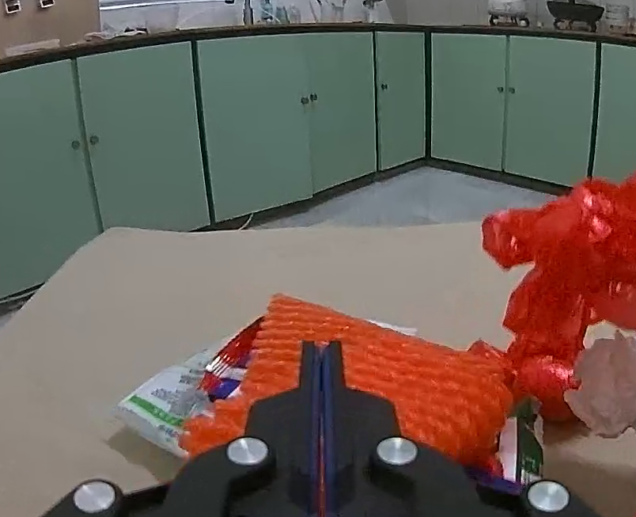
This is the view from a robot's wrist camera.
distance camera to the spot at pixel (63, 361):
32.3 cm
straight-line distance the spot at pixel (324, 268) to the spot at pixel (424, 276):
9.1 cm
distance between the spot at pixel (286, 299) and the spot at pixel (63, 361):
19.3 cm
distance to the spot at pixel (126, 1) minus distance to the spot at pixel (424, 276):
136.9 cm
